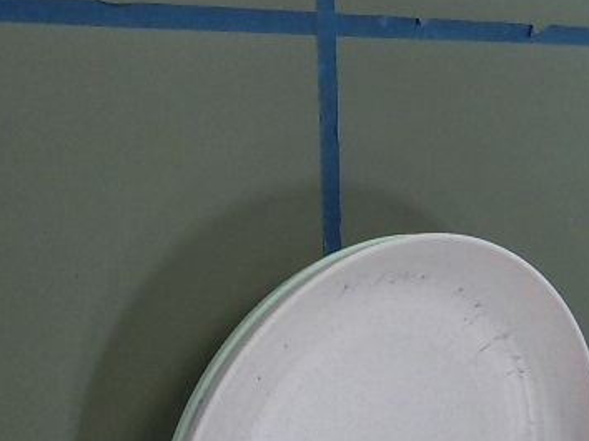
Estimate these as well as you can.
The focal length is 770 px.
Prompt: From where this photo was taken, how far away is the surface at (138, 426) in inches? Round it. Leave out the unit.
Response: 12

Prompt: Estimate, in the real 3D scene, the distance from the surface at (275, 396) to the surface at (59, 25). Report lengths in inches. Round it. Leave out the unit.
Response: 7

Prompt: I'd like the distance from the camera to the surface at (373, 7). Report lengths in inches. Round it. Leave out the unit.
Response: 14

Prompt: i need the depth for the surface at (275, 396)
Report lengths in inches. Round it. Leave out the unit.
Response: 12

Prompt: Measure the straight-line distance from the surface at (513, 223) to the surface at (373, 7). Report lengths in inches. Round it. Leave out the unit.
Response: 5

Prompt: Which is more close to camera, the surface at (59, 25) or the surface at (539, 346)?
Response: surface at (59, 25)

